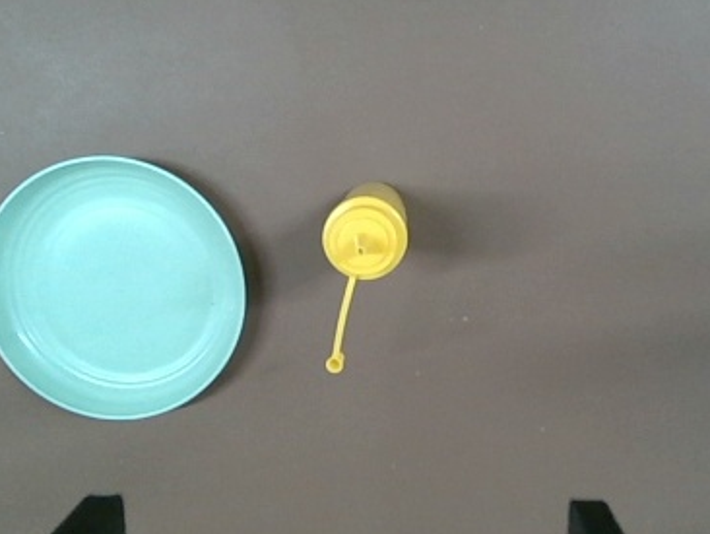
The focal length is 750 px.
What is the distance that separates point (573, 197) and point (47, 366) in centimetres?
41.9

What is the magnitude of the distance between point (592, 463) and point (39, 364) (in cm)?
43.6

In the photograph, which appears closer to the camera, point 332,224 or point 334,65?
point 332,224

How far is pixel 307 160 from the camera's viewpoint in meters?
0.560

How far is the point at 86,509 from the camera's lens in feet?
0.480

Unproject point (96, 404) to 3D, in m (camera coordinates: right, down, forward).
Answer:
(-0.195, 0.104, 0.585)

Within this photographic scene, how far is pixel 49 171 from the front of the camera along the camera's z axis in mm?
546

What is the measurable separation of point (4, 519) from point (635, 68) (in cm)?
60.9

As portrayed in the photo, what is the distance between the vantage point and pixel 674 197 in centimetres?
54.6

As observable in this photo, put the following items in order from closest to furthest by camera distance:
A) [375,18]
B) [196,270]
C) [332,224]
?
[332,224]
[375,18]
[196,270]

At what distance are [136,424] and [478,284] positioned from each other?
0.953ft

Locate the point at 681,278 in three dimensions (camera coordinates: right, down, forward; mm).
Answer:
(249, 9, 556)

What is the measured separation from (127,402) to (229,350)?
9.4 cm

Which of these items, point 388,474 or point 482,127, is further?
point 388,474

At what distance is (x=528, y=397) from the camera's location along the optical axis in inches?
22.91

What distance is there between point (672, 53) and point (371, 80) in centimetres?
22.0

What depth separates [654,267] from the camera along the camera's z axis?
55.6 cm

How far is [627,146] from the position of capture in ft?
1.776

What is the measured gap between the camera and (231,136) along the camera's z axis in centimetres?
56.1

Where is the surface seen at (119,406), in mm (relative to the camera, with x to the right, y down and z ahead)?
(-177, 105, 583)

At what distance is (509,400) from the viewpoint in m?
0.584

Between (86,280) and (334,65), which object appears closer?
(334,65)

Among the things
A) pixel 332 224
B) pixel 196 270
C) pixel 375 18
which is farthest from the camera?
pixel 196 270
